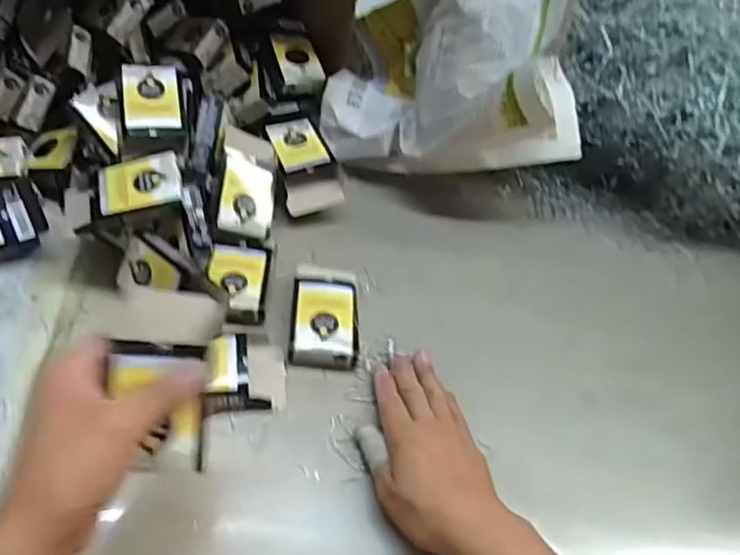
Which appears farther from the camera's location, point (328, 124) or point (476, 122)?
point (328, 124)

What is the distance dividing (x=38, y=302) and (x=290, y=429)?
9.16 inches

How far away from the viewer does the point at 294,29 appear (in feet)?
2.246

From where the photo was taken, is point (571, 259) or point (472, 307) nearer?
point (472, 307)

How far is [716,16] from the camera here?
0.629 metres

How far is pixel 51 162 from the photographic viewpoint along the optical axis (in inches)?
22.00

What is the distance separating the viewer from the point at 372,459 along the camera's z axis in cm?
44.2

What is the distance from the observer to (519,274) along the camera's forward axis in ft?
2.005

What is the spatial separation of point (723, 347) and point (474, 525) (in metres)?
0.330

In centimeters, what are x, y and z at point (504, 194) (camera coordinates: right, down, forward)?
(13.8, -8.6, 69.0)

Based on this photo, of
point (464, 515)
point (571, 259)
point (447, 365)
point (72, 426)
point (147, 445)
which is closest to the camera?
point (72, 426)

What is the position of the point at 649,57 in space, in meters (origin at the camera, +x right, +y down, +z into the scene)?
(0.255, -0.202, 0.625)

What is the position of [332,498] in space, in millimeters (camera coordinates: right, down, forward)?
(-27, 154, 434)

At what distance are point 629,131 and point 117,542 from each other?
571 mm

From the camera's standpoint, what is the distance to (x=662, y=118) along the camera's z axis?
2.030 ft

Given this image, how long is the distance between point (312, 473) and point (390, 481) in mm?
60

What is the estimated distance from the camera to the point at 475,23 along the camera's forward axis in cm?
57.5

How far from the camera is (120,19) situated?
0.588 meters

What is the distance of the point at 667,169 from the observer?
64.6 cm

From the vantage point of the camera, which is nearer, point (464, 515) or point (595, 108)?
point (464, 515)

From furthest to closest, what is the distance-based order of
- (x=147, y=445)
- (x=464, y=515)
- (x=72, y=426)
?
1. (x=464, y=515)
2. (x=147, y=445)
3. (x=72, y=426)

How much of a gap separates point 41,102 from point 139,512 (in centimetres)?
38.1

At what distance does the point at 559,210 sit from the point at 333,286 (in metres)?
0.285
